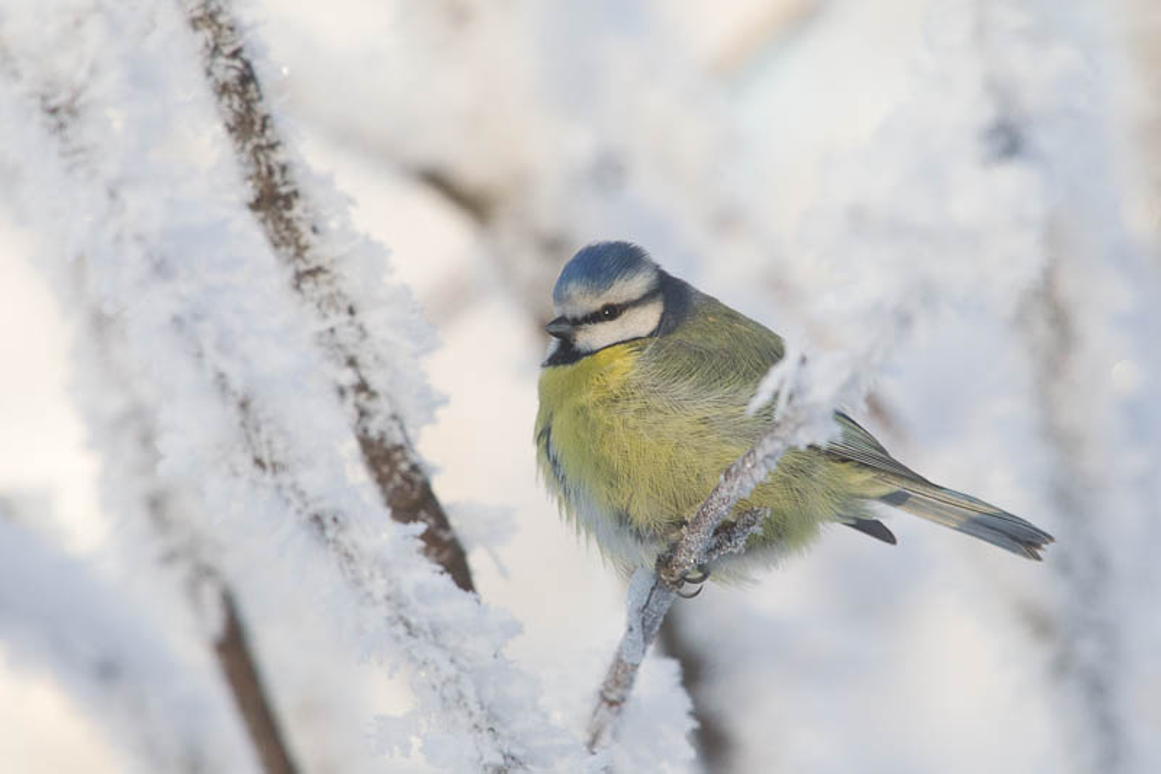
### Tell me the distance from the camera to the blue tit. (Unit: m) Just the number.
0.367

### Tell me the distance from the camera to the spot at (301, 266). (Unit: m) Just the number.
0.259

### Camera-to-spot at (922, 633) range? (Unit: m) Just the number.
0.417

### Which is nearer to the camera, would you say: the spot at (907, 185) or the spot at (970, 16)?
spot at (907, 185)

